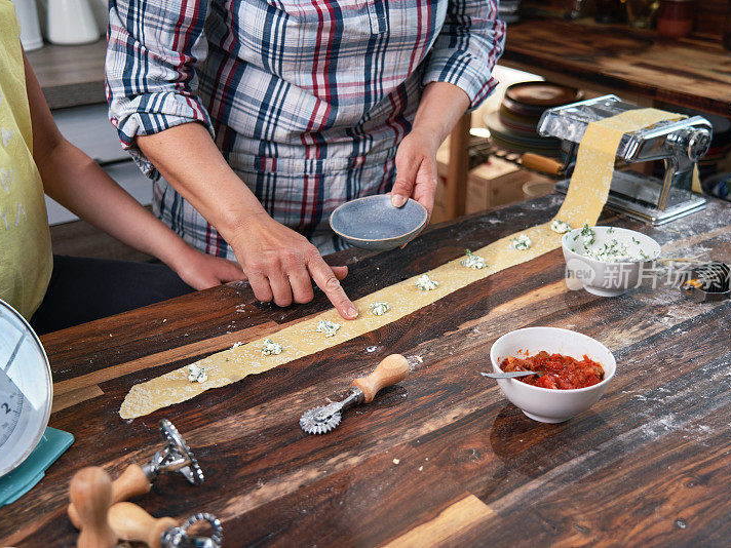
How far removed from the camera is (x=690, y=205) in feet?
5.37

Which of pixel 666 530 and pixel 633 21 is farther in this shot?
pixel 633 21

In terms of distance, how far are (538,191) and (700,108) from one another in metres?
0.94

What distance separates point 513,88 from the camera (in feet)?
8.27

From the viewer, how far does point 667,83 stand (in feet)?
7.33

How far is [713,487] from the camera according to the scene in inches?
33.9

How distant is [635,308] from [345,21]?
0.81 metres

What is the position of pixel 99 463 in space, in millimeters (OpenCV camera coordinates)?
(-346, 246, 923)

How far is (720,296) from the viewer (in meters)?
1.28

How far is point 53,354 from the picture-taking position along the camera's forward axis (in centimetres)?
115

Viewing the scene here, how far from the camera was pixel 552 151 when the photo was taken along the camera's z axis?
2.42 meters

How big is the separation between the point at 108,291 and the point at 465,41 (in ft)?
3.49

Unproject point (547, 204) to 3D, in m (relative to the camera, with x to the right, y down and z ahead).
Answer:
(0.44, -0.17, 1.70)

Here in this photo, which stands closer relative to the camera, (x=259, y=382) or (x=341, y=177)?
(x=259, y=382)

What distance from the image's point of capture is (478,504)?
0.84m

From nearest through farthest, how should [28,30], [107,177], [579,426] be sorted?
[579,426]
[107,177]
[28,30]

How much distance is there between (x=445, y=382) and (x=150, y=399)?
44cm

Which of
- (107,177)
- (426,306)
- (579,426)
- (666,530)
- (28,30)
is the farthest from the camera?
(28,30)

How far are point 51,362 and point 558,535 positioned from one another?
2.65 ft

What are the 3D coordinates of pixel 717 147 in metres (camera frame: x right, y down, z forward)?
(1.20, -0.43, 2.36)

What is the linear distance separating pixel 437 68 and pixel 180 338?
96 centimetres

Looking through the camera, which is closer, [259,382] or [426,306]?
[259,382]

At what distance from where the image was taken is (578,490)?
33.9 inches
